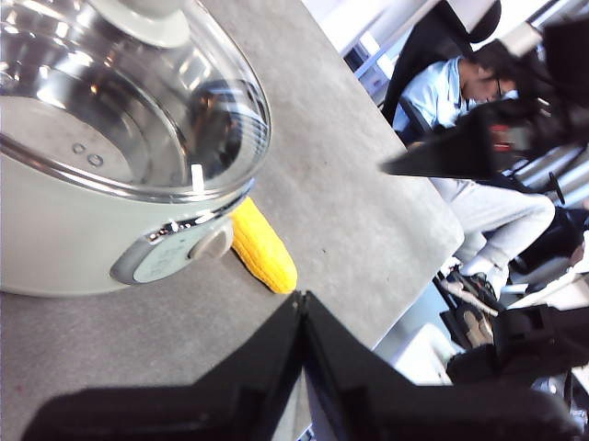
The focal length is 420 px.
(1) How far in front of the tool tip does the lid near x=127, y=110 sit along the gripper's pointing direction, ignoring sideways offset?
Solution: Approximately 10.6 in.
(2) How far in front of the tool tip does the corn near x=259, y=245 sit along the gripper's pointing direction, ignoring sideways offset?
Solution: Approximately 10.4 in.
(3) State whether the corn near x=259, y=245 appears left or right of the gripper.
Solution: Going by the photo, left.
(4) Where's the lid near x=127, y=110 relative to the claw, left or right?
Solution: Hmm, left.
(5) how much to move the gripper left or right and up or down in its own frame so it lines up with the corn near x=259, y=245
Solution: You'd move 1.7 in to the left and 3.8 in down.
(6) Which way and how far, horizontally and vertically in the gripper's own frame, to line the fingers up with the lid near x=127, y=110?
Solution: Aligning the claw with the lid near x=127, y=110 in the gripper frame takes 6.1 in to the left and 1.3 in up.
